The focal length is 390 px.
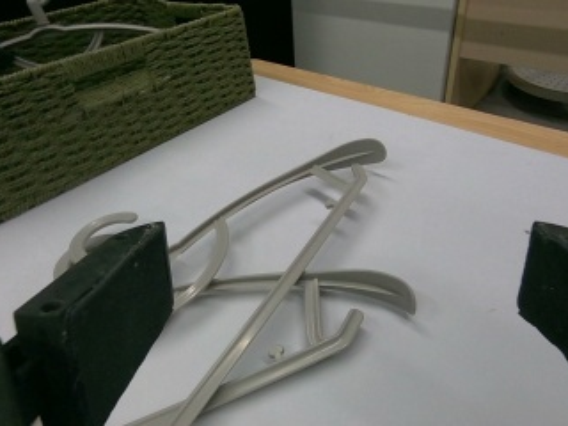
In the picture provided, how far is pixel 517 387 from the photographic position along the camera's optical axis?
0.208 m

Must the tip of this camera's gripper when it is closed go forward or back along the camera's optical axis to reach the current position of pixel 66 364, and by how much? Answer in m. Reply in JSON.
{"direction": "back", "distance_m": 0.050}

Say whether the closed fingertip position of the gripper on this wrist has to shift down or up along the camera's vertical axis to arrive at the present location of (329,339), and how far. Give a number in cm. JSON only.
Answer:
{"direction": "down", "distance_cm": 7.2}

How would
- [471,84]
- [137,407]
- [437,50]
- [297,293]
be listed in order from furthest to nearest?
[471,84] → [437,50] → [297,293] → [137,407]

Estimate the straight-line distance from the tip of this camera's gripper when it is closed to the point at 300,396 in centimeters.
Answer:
15.1

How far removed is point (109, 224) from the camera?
0.344m

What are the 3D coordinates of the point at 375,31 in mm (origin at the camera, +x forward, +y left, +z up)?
(1486, -360, 714)

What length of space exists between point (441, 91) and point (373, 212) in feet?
4.320

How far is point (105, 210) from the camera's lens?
392 mm

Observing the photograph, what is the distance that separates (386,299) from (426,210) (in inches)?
4.39

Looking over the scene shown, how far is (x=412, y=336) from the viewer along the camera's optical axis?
24.3 cm

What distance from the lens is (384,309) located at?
0.857ft

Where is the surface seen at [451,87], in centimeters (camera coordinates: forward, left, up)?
(142.7, -64.1, 47.8)

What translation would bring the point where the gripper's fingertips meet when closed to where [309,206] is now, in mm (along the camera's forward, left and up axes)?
(246, -8, 12)

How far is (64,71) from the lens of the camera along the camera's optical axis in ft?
1.256

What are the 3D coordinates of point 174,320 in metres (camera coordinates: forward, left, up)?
(0.279, 0.077, -0.076)

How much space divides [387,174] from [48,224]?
33.4 centimetres

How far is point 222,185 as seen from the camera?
1.318ft

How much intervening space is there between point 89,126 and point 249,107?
206 millimetres

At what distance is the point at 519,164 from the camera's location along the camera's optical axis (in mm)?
367

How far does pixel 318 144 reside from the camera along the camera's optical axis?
1.446ft

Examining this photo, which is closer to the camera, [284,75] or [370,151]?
[370,151]

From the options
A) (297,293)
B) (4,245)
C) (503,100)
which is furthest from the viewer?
(503,100)

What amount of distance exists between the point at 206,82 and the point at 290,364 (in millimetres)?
381

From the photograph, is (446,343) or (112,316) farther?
(446,343)

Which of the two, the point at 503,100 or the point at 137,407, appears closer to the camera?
the point at 137,407

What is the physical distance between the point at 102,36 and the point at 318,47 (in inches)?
49.53
